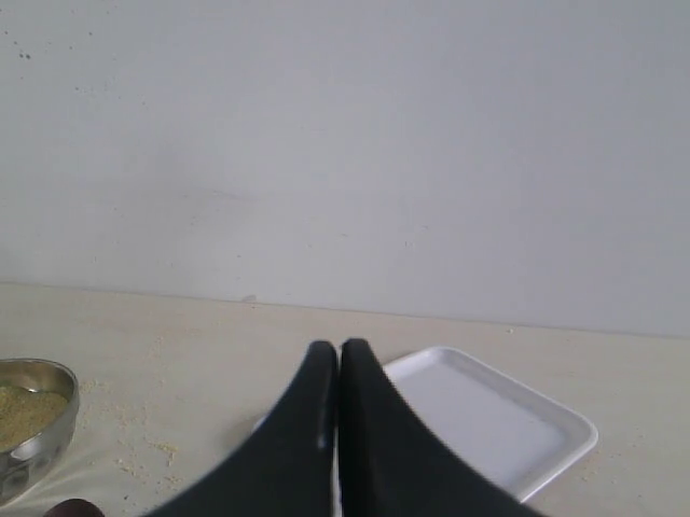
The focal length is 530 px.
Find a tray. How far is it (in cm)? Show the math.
Position in the image: (485, 414)
Edge pixels: (405, 355), (566, 469)
Size in the image = √((566 - 405)² + (469 - 355)²) = 197 px
True size ≈ 19.6 cm
Depth = focal length · true size / size in the image = 530 · 19.6 / 197 = 52.7 cm
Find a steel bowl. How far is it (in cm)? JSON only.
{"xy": [43, 432], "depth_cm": 37.0}
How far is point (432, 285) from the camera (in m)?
0.689
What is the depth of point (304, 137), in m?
0.649
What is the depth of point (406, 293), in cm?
69.8
